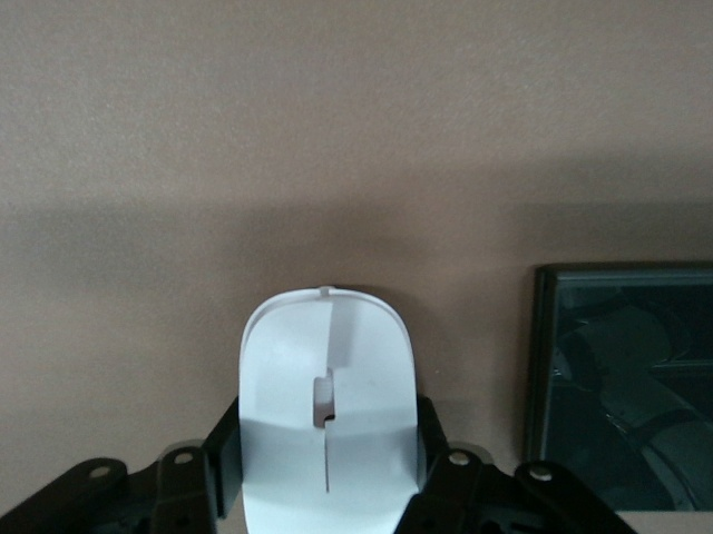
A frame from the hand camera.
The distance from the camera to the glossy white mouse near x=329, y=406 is 130 mm.
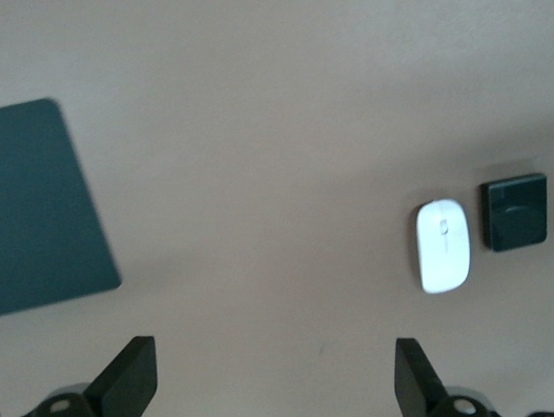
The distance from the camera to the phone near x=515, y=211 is 452 mm.
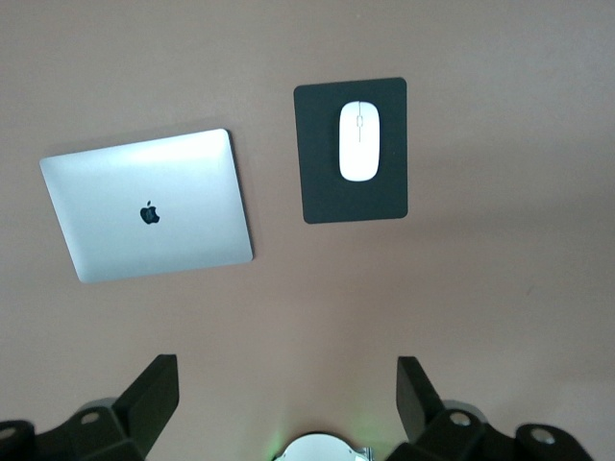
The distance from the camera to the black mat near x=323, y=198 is 588 mm.
